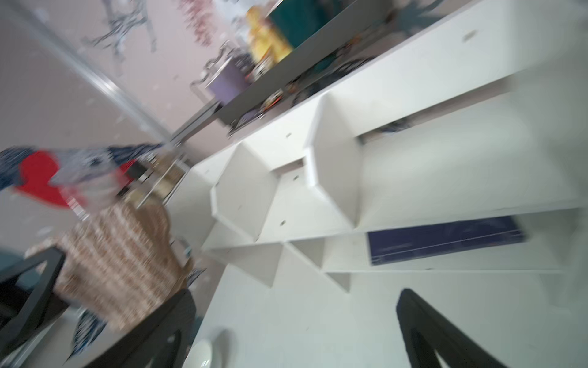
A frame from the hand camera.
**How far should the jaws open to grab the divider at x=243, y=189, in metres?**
Something like 0.111m.

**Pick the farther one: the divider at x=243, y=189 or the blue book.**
The divider.

